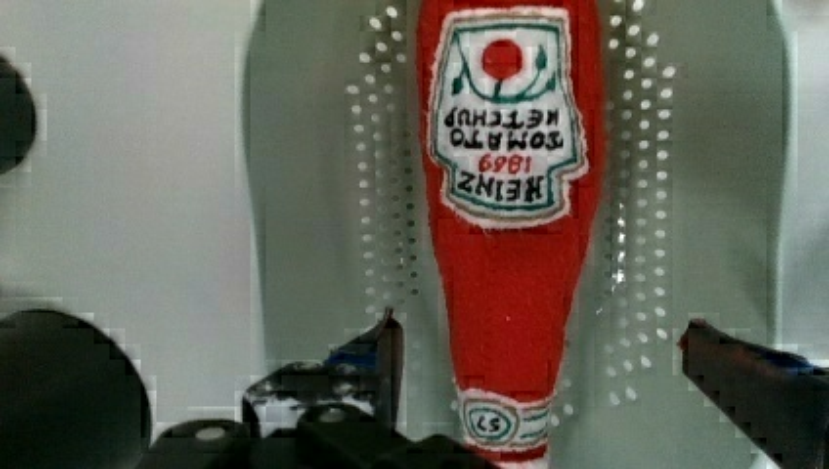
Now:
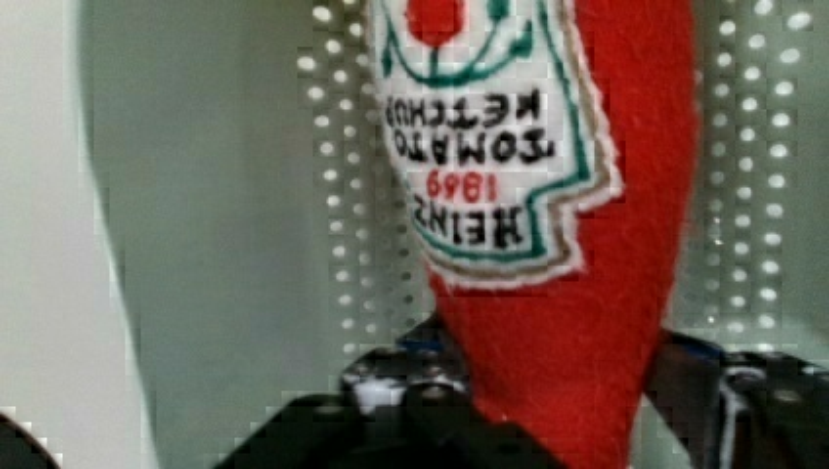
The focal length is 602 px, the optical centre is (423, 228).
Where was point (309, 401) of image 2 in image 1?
on the gripper
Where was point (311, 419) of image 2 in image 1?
on the gripper
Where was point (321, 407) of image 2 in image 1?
on the gripper
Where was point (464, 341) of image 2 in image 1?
moved
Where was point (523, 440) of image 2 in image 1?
on the gripper
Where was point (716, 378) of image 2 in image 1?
on the gripper
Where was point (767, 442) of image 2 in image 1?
on the gripper
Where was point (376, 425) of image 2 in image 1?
on the gripper
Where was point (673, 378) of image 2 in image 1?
on the gripper
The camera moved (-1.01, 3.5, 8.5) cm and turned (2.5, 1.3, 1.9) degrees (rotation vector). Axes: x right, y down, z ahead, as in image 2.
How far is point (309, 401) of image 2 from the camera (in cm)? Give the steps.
In image 1: it moves with the camera, so can't triangulate
Depth by eye ≈ 10.8 cm
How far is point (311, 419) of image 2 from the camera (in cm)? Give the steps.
In image 1: it moves with the camera, so can't triangulate
Depth by eye ≈ 10.1 cm
